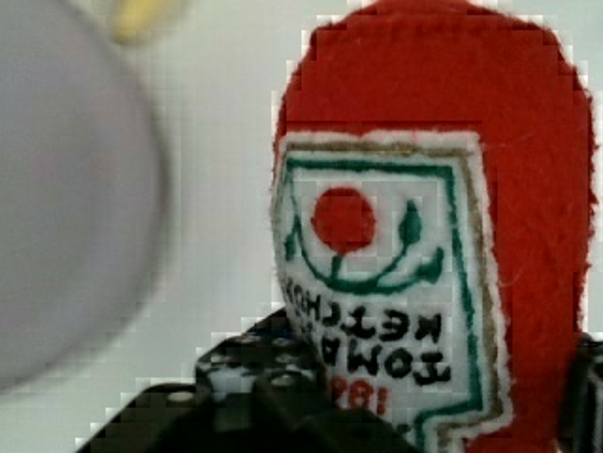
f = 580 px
<question>is the spot at [511, 350] further away than 20 centimetres from cam
Yes or no?</question>
<answer>No.</answer>
<question>If you measured straight from the spot at [475, 316] to the spot at [110, 344] with a ruler, what would you get? Use a full sentence.</question>
<answer>From the spot at [475, 316] to the spot at [110, 344] it is 21.2 centimetres.</answer>
<question>Between the spot at [600, 359] and the spot at [110, 344], which is nearer the lens? Use a full sentence.</question>
<answer>Between the spot at [110, 344] and the spot at [600, 359], the one more in the foreground is the spot at [600, 359].</answer>
